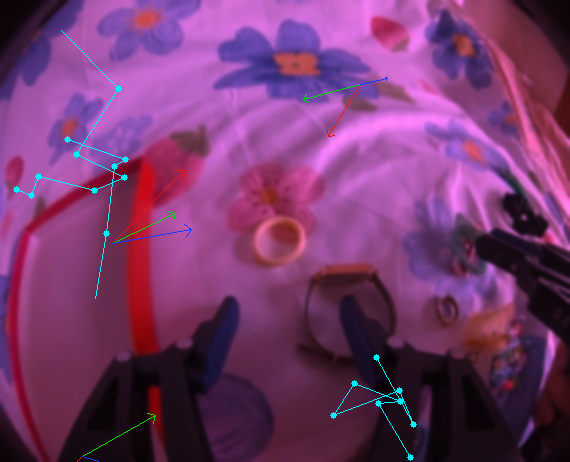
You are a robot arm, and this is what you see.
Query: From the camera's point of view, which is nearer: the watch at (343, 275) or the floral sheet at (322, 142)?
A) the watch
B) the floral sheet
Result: A) the watch
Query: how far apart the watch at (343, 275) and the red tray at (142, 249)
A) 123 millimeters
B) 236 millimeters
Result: A) 123 millimeters
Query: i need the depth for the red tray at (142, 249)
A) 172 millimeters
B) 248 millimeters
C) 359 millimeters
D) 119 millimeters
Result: D) 119 millimeters
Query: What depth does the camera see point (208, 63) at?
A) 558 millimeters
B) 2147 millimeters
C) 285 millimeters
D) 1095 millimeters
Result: C) 285 millimeters
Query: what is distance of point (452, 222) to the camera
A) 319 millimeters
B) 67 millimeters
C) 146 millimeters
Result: C) 146 millimeters
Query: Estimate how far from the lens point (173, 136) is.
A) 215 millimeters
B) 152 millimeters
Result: A) 215 millimeters
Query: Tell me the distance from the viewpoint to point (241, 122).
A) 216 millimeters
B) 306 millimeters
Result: A) 216 millimeters
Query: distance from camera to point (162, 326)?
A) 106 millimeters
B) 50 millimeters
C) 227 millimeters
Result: A) 106 millimeters
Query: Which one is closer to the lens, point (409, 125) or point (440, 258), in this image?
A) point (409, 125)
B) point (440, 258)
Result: B) point (440, 258)
